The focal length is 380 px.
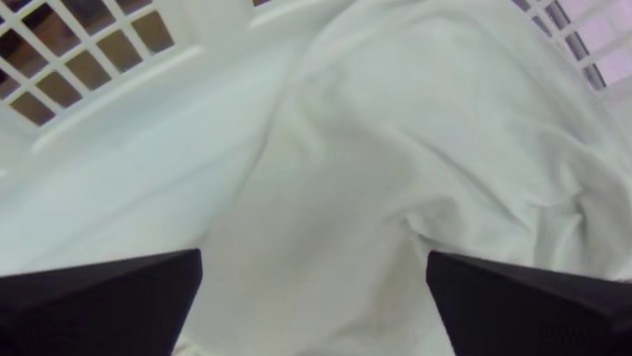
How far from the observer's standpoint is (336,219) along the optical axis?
0.22 metres

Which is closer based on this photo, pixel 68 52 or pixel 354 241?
pixel 68 52

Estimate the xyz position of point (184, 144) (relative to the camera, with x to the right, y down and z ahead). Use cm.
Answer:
(-7.9, -2.0, 22.0)

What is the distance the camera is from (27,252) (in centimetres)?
20.2

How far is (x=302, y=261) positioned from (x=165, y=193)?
9.0cm

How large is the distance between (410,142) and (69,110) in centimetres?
20.9

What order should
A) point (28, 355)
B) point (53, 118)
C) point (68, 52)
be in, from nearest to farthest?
point (28, 355), point (68, 52), point (53, 118)

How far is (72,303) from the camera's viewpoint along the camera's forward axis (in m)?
0.05

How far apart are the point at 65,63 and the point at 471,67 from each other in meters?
0.24

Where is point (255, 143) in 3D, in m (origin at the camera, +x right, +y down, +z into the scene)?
(-0.036, -0.020, 0.224)

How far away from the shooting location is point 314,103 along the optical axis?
229mm

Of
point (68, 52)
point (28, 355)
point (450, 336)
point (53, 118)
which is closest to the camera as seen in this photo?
point (28, 355)

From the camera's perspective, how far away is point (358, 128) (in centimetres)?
22.8

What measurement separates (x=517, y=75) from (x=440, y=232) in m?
0.12

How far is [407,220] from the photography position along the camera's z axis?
21.6 centimetres

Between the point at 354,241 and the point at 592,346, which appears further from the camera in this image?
the point at 354,241

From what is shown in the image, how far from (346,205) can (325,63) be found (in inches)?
3.48

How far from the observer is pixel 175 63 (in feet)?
0.69

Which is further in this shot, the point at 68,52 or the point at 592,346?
the point at 68,52

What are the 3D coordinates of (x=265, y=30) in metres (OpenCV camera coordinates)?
(-0.031, -0.090, 0.220)

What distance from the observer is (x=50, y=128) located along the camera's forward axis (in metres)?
0.19

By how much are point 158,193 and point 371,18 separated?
174 millimetres

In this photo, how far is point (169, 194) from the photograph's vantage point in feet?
0.71
